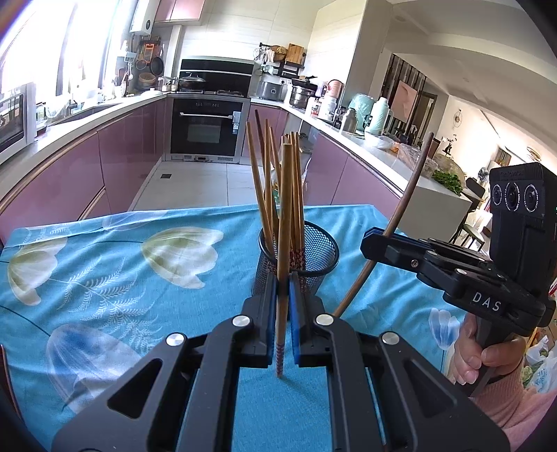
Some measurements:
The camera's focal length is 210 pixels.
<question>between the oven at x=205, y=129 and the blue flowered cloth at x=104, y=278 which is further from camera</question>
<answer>The oven</answer>
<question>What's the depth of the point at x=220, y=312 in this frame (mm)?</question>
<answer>241mm</answer>
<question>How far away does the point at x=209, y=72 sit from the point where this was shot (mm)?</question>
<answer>1962mm</answer>
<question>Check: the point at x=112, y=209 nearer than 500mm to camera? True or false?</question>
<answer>False</answer>
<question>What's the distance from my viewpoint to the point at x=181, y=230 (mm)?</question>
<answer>333mm</answer>
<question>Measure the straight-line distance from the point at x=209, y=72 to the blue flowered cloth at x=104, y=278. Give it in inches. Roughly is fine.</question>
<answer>103in</answer>
